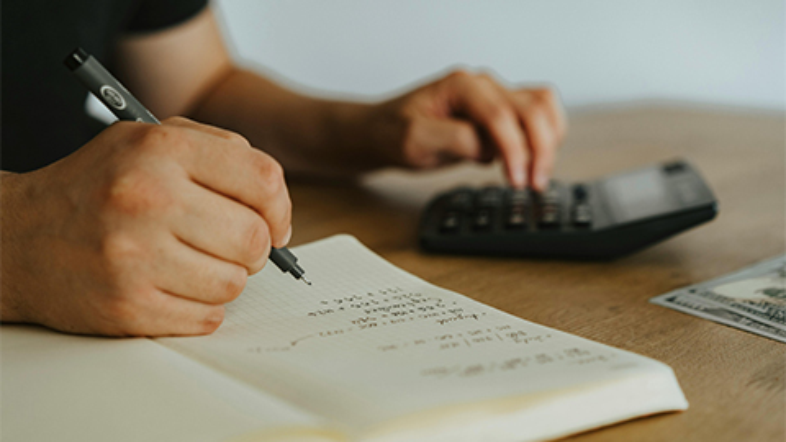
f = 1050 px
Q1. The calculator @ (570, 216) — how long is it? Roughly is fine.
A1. about 14 centimetres

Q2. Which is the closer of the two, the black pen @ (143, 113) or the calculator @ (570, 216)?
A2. the black pen

